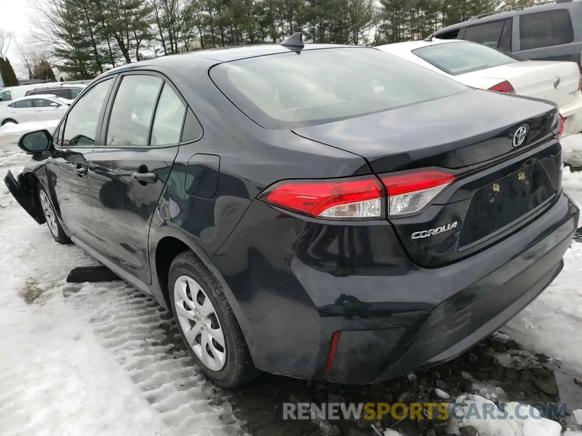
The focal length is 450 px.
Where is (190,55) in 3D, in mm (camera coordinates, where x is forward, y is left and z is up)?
(2703, 601, 966)

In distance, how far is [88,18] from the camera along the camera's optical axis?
33812 millimetres

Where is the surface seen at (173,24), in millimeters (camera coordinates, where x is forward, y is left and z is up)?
(34750, 8972, 14843)

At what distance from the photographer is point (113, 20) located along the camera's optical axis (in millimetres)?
32781

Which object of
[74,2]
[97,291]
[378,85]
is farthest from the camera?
[74,2]

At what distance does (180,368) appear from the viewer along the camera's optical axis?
8.53ft

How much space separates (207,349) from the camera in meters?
2.37

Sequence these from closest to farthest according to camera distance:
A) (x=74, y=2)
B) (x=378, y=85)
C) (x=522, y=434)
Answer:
(x=522, y=434)
(x=378, y=85)
(x=74, y=2)

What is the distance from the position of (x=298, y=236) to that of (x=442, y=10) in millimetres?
42417

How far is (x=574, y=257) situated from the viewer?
3295mm

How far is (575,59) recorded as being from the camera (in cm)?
686

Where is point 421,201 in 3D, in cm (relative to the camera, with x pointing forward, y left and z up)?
(162, -47, 6)

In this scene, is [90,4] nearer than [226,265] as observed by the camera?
No

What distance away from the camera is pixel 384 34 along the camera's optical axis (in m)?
39.7

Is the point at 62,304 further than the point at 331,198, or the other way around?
the point at 62,304

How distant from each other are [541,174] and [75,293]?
3.31 metres

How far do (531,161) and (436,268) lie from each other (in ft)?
2.48

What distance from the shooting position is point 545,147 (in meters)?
2.09

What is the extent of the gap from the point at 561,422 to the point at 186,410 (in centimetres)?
172

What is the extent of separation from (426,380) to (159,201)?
165 cm

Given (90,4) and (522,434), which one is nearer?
(522,434)

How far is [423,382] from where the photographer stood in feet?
7.57

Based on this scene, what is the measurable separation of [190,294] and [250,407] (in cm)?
64
